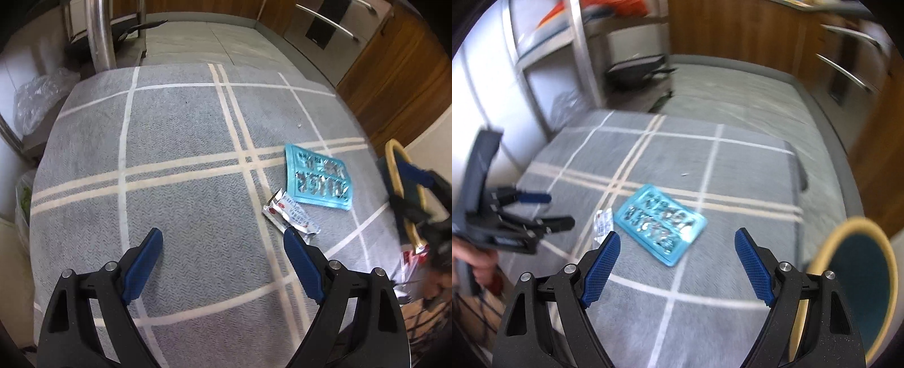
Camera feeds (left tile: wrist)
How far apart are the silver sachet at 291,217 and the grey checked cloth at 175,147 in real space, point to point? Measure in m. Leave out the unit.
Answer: 0.124
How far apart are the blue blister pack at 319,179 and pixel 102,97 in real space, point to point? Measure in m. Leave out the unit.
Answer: 0.282
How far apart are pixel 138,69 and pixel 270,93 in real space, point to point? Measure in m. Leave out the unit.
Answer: 0.203
